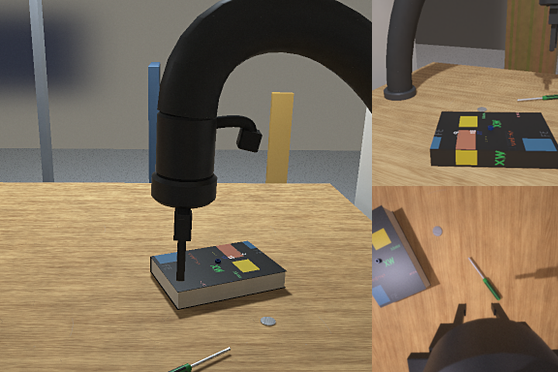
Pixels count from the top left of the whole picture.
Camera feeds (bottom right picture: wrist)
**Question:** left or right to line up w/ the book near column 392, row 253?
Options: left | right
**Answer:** left

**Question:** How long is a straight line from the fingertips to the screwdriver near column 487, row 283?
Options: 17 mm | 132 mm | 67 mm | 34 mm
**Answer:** 132 mm

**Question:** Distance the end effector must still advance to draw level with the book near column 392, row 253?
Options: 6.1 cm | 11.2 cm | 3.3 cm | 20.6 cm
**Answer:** 11.2 cm

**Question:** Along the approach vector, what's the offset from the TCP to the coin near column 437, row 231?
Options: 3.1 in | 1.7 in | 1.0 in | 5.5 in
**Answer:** 5.5 in

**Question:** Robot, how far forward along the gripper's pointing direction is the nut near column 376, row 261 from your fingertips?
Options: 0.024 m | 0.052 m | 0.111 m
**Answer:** 0.111 m

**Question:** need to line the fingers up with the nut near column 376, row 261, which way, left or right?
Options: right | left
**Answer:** left

